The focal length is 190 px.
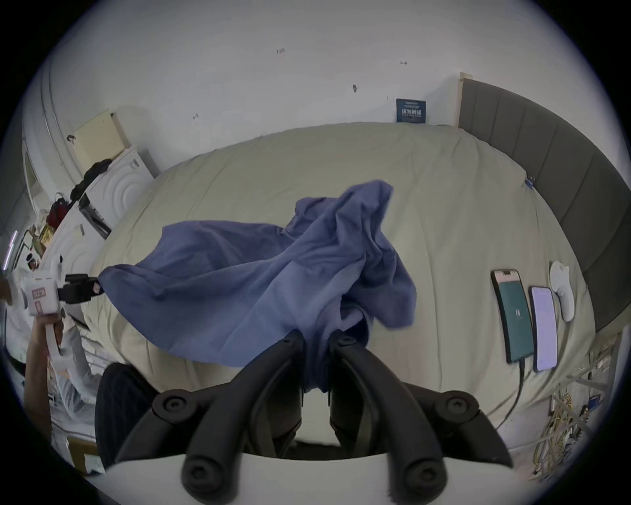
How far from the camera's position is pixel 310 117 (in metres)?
0.868

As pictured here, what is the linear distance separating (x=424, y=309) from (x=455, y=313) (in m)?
0.053

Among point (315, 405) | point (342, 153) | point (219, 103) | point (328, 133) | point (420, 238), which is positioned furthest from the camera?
point (219, 103)

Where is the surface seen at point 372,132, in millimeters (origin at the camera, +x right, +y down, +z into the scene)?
(236, -503, 653)

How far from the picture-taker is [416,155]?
18.43 inches

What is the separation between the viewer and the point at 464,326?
0.642 ft

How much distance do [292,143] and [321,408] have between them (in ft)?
2.718

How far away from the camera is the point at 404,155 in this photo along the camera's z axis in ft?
1.561

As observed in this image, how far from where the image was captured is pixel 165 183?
79.7cm

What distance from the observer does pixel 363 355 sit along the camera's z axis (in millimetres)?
74

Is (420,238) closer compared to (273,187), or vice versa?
(420,238)

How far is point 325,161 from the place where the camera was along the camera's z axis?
1.695 feet

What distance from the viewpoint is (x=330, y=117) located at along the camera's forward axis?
2.815ft

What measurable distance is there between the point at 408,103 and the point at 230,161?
0.968 metres

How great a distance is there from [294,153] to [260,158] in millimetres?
143

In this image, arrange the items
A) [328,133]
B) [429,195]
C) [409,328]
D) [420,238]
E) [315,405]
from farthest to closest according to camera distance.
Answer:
[328,133], [429,195], [420,238], [409,328], [315,405]

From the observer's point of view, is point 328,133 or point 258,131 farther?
point 258,131

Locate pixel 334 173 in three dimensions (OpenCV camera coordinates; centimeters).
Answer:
(4.9, -21.0, 46.1)

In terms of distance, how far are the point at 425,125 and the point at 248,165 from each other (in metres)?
0.903

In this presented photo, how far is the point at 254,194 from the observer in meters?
0.466

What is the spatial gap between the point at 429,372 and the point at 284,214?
37.8cm

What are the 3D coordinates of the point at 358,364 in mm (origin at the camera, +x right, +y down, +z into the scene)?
(18, 47, 68)
